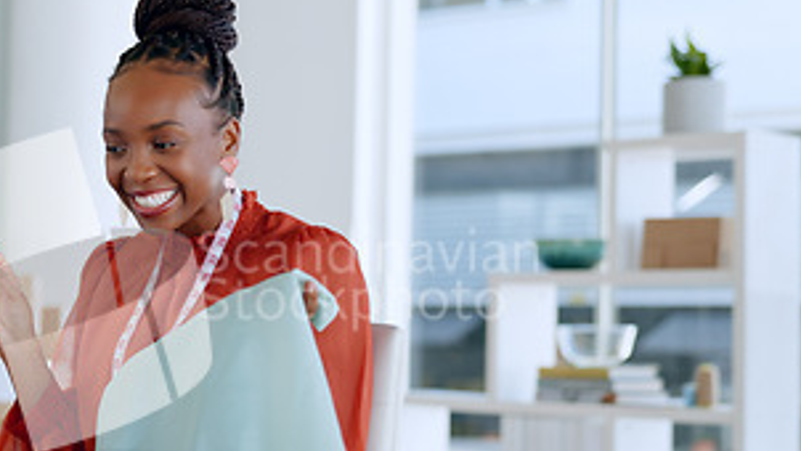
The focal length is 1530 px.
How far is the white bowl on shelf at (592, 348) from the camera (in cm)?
455.5
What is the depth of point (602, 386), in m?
4.453
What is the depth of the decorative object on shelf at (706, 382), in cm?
436.7
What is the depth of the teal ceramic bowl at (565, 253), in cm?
461.7
